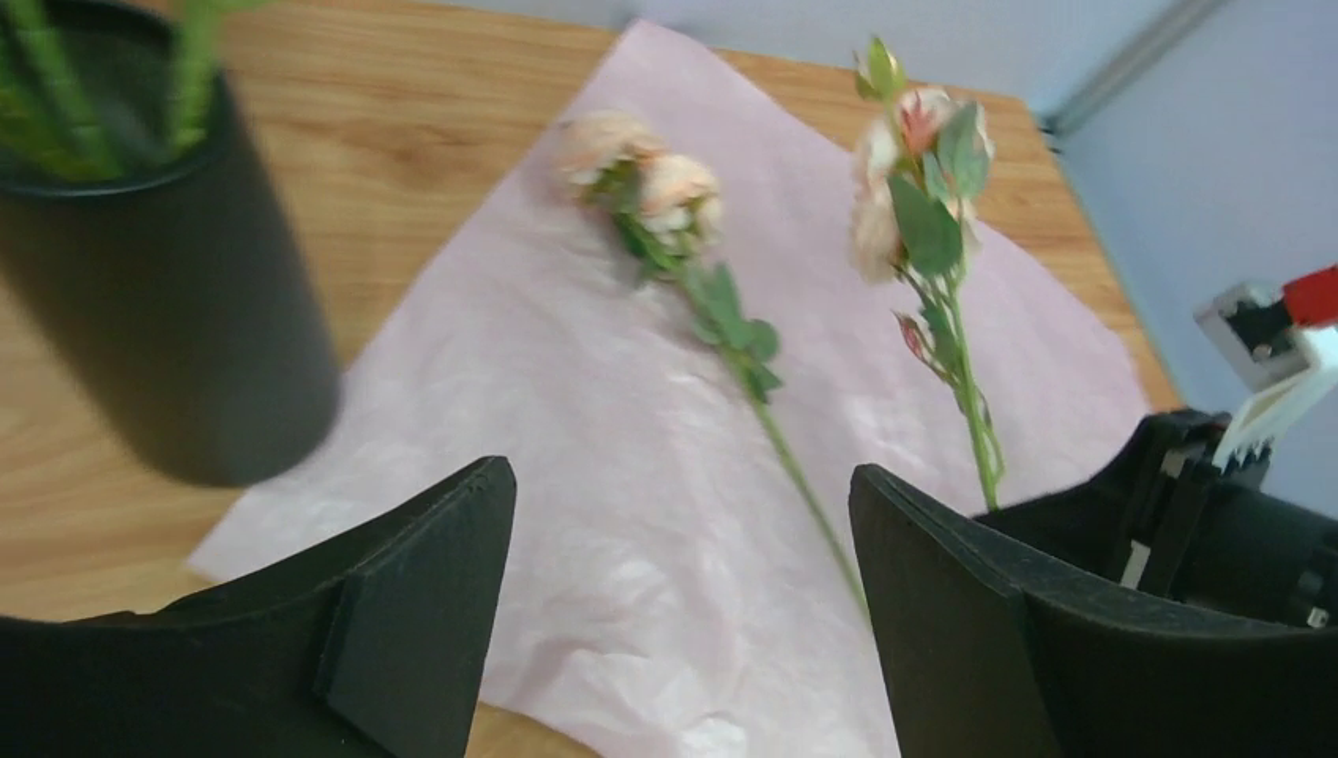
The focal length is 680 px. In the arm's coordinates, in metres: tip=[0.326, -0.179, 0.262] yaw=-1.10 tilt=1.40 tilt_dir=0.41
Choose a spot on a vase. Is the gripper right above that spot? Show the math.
Vase: at (150, 256)
Going straight down, the gripper lands at: (515, 640)
Error right in the image: about -0.138 m
Error up in the image: about 0.064 m
Image right, in the arm's axes = (cos(yaw), sin(yaw)) = (cos(-1.10), sin(-1.10)) = (0.454, -0.891)
Image up, in the arm's axes = (-sin(yaw), cos(yaw)) = (0.891, 0.454)
Move = error right * image right + error up * image up = -0.138 * (0.454, -0.891) + 0.064 * (0.891, 0.454) = (-0.006, 0.152) m
Goal = tip + move = (0.326, -0.179) + (-0.006, 0.152) = (0.320, -0.027) m
Distance to move = sqrt((-0.006)^2 + 0.152^2) = 0.152 m
Lined up (within 0.02 m)? 0.152 >= 0.02, so no
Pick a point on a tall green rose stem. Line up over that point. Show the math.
Tall green rose stem: at (745, 340)
Going straight down, the gripper lands at: (515, 640)
Error right in the image: about 0.126 m
Error up in the image: about 0.203 m
Image right, in the arm's axes = (cos(yaw), sin(yaw)) = (cos(-1.10), sin(-1.10)) = (0.454, -0.891)
Image up, in the arm's axes = (-sin(yaw), cos(yaw)) = (0.891, 0.454)
Move = error right * image right + error up * image up = 0.126 * (0.454, -0.891) + 0.203 * (0.891, 0.454) = (0.238, -0.020) m
Goal = tip + move = (0.326, -0.179) + (0.238, -0.020) = (0.564, -0.199) m
Distance to move = sqrt(0.238^2 + (-0.020)^2) = 0.239 m
Lined up before moving (within 0.02 m)? 0.239 >= 0.02, so no
